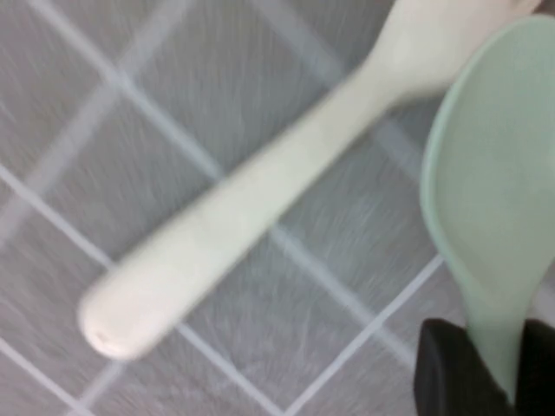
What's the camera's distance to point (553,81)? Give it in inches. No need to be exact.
The depth is 4 inches.
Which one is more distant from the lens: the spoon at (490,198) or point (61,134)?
Point (61,134) is deeper.
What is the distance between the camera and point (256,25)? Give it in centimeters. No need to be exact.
Estimated at 14 centimeters.
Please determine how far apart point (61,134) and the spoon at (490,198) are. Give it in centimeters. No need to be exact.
Looks like 11 centimeters.
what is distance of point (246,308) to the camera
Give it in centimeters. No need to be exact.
Roughly 16 centimeters.
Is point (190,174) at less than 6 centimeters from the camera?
Nope
